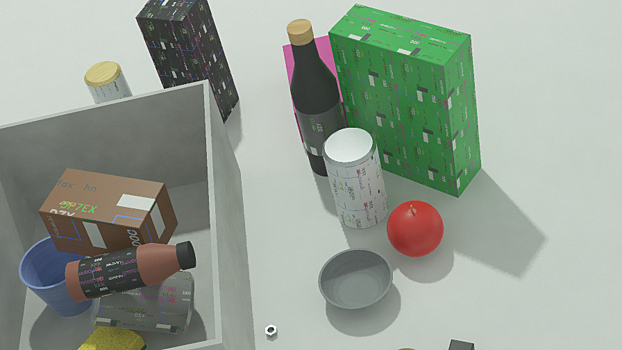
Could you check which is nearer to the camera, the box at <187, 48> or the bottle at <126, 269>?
The bottle.

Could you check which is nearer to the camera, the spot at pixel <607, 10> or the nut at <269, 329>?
The nut at <269, 329>.

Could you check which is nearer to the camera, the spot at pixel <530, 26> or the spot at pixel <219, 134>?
The spot at pixel <219, 134>.

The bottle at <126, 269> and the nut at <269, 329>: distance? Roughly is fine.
~195 mm.

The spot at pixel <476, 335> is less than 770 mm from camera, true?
No.

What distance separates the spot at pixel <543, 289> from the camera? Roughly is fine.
~1055 mm.

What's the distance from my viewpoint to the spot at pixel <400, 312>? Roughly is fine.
~1070 mm.

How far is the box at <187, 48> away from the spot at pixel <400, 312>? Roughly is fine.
~460 mm.

